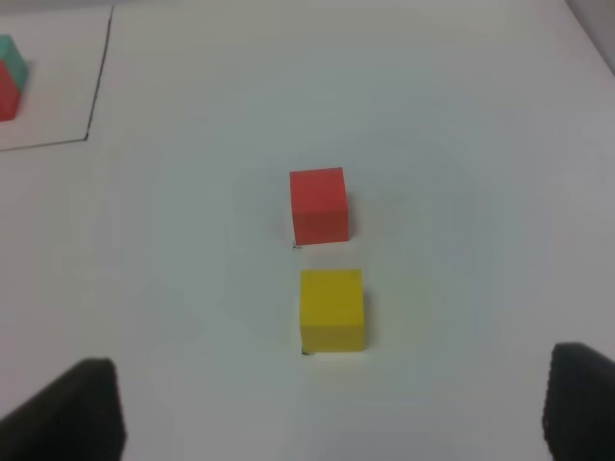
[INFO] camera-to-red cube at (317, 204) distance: 407 millimetres
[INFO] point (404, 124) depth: 511 millimetres
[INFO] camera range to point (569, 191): 453 millimetres
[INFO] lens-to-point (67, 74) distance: 584 millimetres
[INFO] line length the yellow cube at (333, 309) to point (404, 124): 219 millimetres
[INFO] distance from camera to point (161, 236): 449 millimetres
